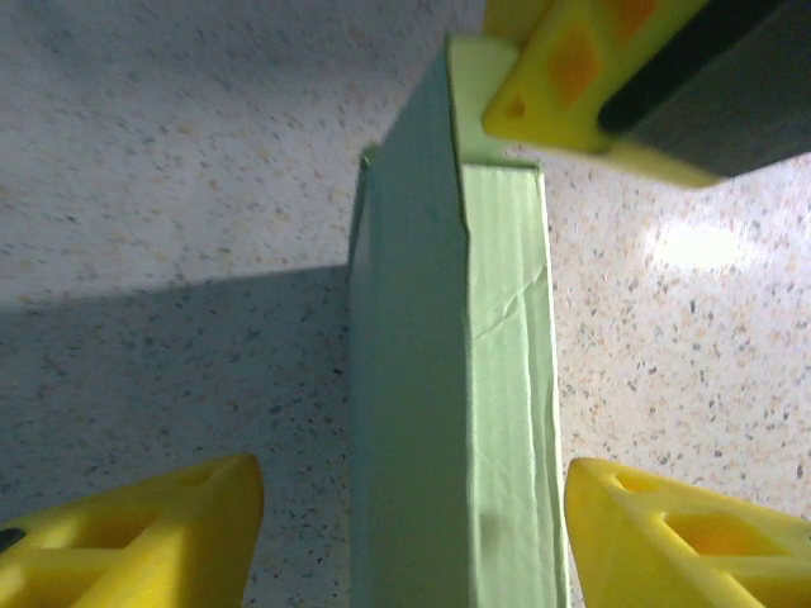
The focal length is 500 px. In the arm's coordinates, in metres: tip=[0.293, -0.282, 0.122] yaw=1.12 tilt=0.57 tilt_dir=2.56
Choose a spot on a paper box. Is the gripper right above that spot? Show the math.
Paper box: at (508, 380)
Going straight down, the gripper lands at: (391, 411)
Gap right in the picture ~ 0.021 m
Gap up in the picture ~ 0.019 m
Picture right, in the arm's axes = (cos(yaw), sin(yaw)) = (cos(1.12), sin(1.12)) = (0.436, 0.900)
Picture up, in the arm's axes = (-sin(yaw), cos(yaw)) = (-0.900, 0.436)
Move = gap right * picture right + gap up * picture up = 0.021 * (0.436, 0.900) + 0.019 * (-0.900, 0.436) = (-0.008, 0.027) m
New position = tip + move = (0.293, -0.282) + (-0.008, 0.027) = (0.285, -0.255) m
Length of the move = sqrt((-0.008)**2 + 0.027**2) = 0.028 m
Lined up (within 0.02 m)? 0.028 >= 0.02, so no
